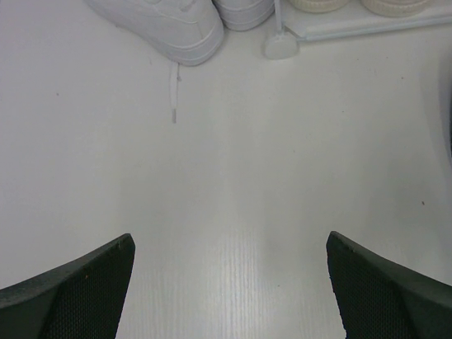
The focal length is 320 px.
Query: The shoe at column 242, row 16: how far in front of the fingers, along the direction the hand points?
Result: 31.4 centimeters
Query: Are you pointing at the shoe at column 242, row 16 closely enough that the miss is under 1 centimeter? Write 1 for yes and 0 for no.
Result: 0
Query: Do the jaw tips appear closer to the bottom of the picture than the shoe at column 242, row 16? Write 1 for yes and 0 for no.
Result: 1
